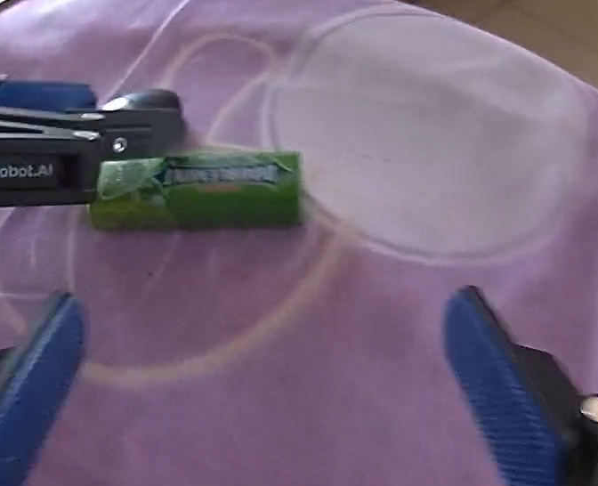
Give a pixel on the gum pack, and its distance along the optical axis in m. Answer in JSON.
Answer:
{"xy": [198, 190], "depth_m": 0.204}

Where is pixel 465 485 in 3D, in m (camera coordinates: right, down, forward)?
(0.051, 0.075, 0.152)

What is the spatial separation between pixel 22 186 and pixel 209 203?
78mm

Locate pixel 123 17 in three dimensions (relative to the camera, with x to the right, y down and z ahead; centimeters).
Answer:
(-10.5, -13.4, 30.0)

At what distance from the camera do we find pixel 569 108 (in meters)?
0.230

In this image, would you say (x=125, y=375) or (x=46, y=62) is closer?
(x=125, y=375)

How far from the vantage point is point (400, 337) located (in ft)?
0.605

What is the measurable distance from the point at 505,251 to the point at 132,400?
143 mm

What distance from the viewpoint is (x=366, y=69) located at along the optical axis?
10.24 inches

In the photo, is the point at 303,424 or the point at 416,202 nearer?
the point at 303,424

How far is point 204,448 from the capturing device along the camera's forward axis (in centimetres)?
16.4

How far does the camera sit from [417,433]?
164mm

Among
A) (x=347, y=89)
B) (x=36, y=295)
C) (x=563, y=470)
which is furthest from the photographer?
(x=347, y=89)

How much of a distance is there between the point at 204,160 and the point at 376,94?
9.1 cm

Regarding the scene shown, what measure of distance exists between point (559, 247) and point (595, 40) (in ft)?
5.826

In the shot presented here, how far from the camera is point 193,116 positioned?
9.99 inches

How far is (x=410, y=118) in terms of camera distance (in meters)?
0.241

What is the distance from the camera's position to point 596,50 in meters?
1.543
